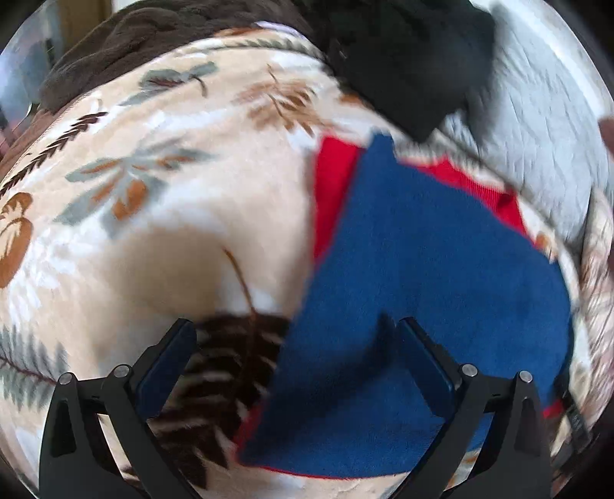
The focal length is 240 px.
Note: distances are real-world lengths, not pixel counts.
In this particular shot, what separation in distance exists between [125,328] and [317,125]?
0.799ft

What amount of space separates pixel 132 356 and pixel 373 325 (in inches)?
4.70

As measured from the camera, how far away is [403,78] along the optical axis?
226mm

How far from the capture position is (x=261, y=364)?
0.367ft

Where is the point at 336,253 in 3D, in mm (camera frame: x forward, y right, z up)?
(114, 20, -2)

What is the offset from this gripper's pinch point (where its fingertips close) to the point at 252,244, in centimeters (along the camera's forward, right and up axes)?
(1.2, -2.6, 3.8)

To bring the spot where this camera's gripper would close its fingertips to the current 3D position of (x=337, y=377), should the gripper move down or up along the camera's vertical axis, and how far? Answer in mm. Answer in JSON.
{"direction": "down", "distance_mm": 22}

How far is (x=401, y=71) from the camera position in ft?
0.731

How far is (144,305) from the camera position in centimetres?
9.9

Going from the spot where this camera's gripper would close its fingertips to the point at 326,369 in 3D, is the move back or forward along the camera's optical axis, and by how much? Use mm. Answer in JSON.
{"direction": "back", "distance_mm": 35}

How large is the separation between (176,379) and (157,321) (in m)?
0.033

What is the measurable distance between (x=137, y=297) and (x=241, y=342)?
0.060 m

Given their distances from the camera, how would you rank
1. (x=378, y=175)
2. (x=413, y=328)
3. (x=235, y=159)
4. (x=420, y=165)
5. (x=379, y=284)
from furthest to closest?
1. (x=420, y=165)
2. (x=235, y=159)
3. (x=378, y=175)
4. (x=379, y=284)
5. (x=413, y=328)

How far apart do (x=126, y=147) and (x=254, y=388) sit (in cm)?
22.9

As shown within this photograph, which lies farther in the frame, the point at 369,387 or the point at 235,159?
the point at 235,159

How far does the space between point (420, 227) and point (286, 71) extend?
0.298 metres

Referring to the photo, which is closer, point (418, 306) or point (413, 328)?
point (413, 328)

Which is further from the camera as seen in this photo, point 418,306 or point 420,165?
point 420,165

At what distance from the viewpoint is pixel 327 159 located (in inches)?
6.44

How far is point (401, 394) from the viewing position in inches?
3.74

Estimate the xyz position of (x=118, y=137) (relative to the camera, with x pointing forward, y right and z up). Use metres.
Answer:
(0.172, -0.182, 0.116)

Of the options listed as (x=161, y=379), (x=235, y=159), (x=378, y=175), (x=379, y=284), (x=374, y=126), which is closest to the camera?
(x=161, y=379)

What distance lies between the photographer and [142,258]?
111 mm

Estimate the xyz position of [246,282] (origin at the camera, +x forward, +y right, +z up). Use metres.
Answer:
(0.130, -0.027, -0.018)

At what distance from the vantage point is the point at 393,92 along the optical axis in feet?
0.800

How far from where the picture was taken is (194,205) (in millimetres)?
142

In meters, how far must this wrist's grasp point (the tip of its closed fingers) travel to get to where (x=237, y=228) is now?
0.062
